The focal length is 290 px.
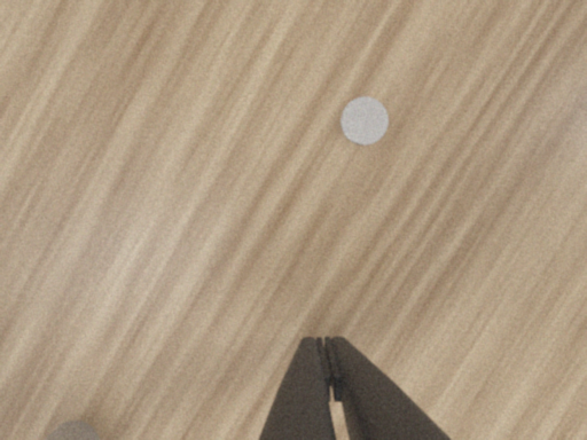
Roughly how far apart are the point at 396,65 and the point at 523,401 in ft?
0.49

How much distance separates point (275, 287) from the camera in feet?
0.38

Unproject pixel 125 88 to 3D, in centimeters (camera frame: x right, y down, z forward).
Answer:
(-6.5, -5.1, 11.2)

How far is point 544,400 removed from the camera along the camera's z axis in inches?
4.76

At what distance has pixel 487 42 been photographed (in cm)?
11.3

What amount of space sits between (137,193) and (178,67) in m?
0.05

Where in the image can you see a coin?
[364, 120]

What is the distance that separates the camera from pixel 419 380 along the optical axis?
120 mm

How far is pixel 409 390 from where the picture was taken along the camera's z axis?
0.12 meters

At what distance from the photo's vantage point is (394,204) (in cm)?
11.6

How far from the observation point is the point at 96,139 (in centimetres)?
11.3

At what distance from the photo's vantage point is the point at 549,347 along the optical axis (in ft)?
0.39

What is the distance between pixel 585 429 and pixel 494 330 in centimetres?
5.9

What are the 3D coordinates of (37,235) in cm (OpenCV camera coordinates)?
(-10.2, 0.6, 11.5)

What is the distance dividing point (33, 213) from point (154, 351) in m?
0.07
